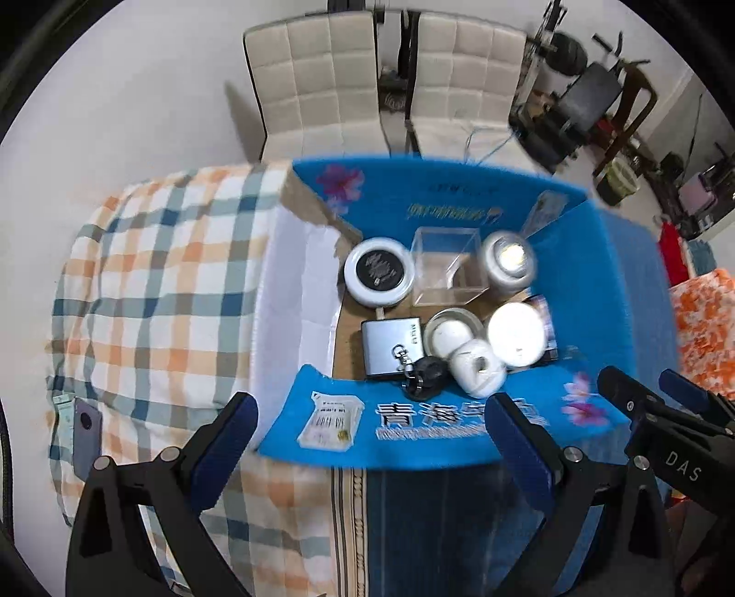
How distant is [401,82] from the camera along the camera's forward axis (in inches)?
48.83

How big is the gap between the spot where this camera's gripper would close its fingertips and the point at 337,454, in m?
0.08

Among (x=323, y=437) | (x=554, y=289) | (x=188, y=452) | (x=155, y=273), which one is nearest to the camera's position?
(x=188, y=452)

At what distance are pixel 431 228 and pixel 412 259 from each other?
0.04 metres

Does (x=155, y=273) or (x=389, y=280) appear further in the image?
(x=155, y=273)

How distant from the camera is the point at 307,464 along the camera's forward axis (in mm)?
165

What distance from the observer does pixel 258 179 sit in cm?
36.1

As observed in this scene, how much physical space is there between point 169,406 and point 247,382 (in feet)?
0.41

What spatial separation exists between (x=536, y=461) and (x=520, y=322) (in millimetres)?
224

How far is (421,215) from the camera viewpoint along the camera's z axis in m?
0.29

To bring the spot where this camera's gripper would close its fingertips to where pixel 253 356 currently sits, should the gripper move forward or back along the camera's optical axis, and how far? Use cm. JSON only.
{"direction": "forward", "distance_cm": 5.8}

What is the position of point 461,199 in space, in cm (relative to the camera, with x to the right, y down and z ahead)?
(9.5, -11.8, 26.6)

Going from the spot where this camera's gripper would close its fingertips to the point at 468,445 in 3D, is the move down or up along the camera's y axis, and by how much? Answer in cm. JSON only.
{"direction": "down", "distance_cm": 6.2}

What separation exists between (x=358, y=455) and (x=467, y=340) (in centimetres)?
16.4

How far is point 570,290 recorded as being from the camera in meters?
0.26

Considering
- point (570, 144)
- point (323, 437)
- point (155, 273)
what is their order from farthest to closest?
point (570, 144) → point (155, 273) → point (323, 437)

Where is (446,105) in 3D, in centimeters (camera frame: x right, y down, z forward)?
(27.0, -72.7, 76.6)

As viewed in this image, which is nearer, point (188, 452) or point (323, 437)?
point (188, 452)

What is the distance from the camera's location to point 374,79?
0.67 metres

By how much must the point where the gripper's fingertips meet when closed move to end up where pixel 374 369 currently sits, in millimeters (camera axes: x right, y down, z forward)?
(5, 17, 126)

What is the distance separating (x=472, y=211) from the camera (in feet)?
0.91

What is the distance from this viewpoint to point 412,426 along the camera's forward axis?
0.690 feet

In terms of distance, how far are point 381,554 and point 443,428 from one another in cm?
19.0

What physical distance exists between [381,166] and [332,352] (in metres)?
0.19

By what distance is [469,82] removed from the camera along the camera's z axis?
67.5 centimetres

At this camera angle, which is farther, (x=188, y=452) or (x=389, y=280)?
(x=389, y=280)

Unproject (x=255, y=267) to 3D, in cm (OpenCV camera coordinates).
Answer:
(-14.1, -5.5, 32.6)
